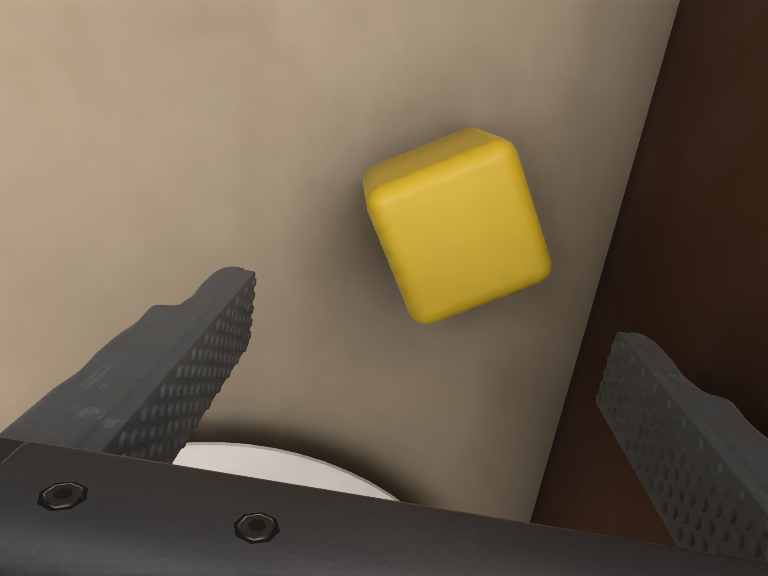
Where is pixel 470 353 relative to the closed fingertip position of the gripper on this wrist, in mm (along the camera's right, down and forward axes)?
(23, 13, 75)

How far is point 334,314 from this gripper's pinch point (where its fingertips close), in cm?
7.4

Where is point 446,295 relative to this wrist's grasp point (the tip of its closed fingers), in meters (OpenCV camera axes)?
(0.006, -0.012, 0.007)

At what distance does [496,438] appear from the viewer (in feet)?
0.896

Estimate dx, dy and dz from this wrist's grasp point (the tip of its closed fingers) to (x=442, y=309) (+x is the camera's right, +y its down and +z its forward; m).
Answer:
(0.005, -0.008, 0.009)

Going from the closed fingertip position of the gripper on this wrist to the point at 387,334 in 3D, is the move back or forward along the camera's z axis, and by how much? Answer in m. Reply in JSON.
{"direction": "forward", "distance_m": 0.070}

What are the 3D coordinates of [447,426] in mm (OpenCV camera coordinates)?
(28, 60, 270)

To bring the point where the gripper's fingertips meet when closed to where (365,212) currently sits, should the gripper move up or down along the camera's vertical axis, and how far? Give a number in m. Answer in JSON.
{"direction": "up", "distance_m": 0.044}

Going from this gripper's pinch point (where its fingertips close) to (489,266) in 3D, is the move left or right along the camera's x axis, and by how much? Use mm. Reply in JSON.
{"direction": "right", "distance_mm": 19}

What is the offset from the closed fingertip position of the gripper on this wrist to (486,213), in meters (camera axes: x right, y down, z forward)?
(0.017, -0.037, 0.000)

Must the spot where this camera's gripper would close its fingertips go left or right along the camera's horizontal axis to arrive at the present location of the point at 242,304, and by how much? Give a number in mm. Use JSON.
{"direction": "left", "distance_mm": 51}

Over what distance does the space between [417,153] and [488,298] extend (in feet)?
0.187

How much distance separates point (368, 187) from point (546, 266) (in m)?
0.060

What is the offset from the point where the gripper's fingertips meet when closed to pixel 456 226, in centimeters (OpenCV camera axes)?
(0.8, -3.3, 0.0)

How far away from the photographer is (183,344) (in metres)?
0.128

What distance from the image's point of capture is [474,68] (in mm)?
224

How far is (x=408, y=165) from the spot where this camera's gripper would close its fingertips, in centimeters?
5.5

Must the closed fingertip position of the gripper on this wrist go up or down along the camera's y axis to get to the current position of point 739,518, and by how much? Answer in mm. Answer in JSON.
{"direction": "down", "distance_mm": 26}

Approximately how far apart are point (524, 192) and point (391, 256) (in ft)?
0.144

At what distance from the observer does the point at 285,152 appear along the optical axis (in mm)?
229
